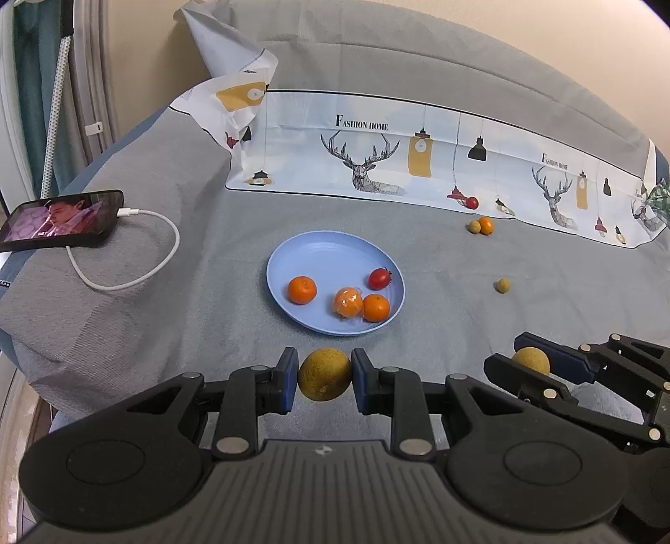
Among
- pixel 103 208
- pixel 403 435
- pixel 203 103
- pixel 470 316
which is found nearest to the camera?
pixel 403 435

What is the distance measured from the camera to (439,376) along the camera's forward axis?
360mm

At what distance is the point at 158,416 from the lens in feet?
0.21

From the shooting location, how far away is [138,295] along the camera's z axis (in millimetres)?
253

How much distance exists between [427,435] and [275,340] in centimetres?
31.4

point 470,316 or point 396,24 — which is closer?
point 470,316

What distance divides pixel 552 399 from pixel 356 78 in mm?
704

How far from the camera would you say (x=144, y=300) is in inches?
10.45

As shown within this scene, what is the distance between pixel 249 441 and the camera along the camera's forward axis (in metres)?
0.06

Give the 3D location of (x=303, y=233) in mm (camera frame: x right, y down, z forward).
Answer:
(-36, -70, 476)

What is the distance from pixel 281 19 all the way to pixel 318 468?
2.503 ft

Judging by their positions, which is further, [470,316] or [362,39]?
[362,39]

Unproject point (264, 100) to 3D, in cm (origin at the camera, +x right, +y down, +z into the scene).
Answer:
(-13.9, -39.9, 60.5)

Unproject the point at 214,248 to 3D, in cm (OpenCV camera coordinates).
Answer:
(-17.6, -4.8, 46.5)

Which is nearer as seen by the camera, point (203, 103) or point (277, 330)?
point (277, 330)

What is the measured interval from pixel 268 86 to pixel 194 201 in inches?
14.92

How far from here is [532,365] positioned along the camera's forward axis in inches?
5.36

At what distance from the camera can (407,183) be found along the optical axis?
690 millimetres

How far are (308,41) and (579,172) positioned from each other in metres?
0.88

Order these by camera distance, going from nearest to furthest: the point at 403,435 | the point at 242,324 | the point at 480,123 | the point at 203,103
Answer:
1. the point at 403,435
2. the point at 242,324
3. the point at 203,103
4. the point at 480,123

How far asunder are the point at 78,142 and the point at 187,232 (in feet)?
1.97

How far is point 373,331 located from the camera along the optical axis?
0.40m

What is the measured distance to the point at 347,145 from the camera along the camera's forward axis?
0.69 meters
